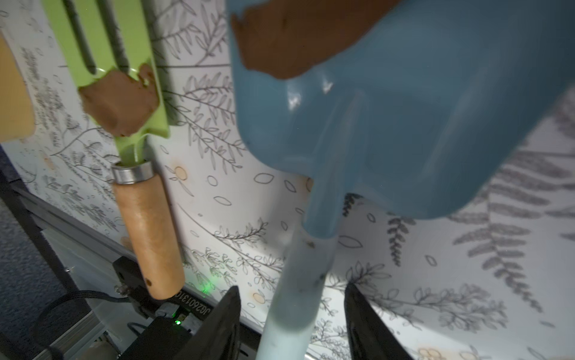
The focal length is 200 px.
Where along the depth axis is the blue trowel located at (404, 124), counting from the camera? Use a full sentence.

The blue trowel located at (404, 124) has a depth from the camera of 5.8cm.

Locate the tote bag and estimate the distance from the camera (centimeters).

This image doesn't seem to have a tote bag in it.

